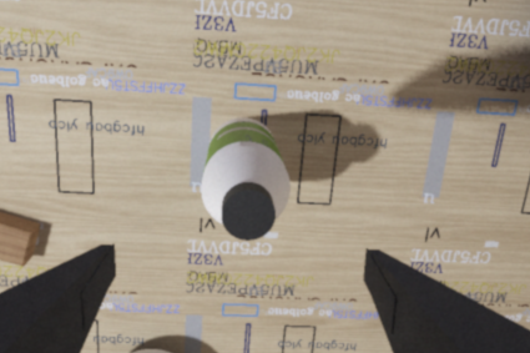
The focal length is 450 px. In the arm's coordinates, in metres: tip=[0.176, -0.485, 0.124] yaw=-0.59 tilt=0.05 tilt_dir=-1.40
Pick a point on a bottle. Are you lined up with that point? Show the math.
Bottle: pixel (245, 178)
Going straight down, the gripper lands at: (236, 155)
Offset right in the picture ~ 0.005 m
Offset up in the picture ~ -0.010 m
Picture right, in the arm's axes = (cos(yaw), sin(yaw)) = (cos(-0.59), sin(-0.59)) = (0.831, -0.556)
Picture up, in the arm's axes = (-sin(yaw), cos(yaw)) = (0.556, 0.831)
Move = offset right * picture right + offset up * picture up = 0.005 * (0.831, -0.556) + (-0.010) * (0.556, 0.831) = (-0.001, -0.011) m
Goal = tip + move = (0.176, -0.485) + (-0.001, -0.011) = (0.175, -0.496) m
Length of the move = sqrt((-0.001)**2 + (-0.011)**2) = 0.011 m
Lined up (within 0.02 m)? 0.011 < 0.02, so yes
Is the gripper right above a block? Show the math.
Block: pixel (5, 237)
Going straight down, the gripper lands at: (236, 155)
Offset right in the picture ~ -0.185 m
Offset up in the picture ~ -0.095 m
Picture right, in the arm's axes = (cos(yaw), sin(yaw)) = (cos(-0.59), sin(-0.59)) = (0.831, -0.556)
Picture up, in the arm's axes = (-sin(yaw), cos(yaw)) = (0.556, 0.831)
Move = offset right * picture right + offset up * picture up = -0.185 * (0.831, -0.556) + (-0.095) * (0.556, 0.831) = (-0.207, 0.024) m
Goal = tip + move = (0.176, -0.485) + (-0.207, 0.024) = (-0.031, -0.461) m
Length of the move = sqrt((-0.207)**2 + 0.024**2) = 0.208 m
Lined up (within 0.02 m)? 0.208 >= 0.02, so no
